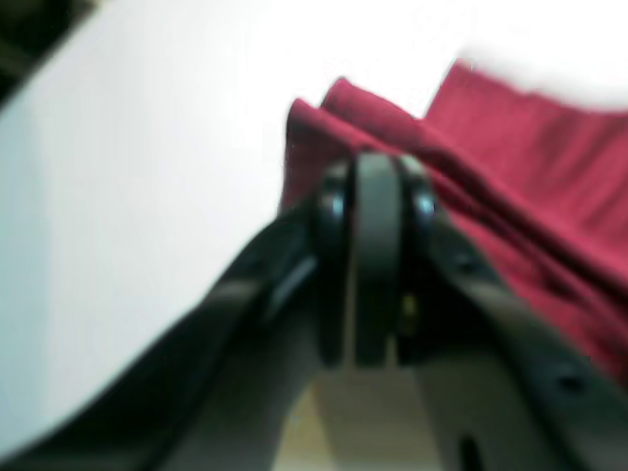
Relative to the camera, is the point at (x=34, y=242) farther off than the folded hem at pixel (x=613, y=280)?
yes

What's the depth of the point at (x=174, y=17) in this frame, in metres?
About 0.308 m.

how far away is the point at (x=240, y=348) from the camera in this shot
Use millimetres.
Roughly 72 mm.

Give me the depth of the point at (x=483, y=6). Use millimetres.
Maybe 298 mm.

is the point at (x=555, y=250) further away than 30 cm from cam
no

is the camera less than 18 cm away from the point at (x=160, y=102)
no

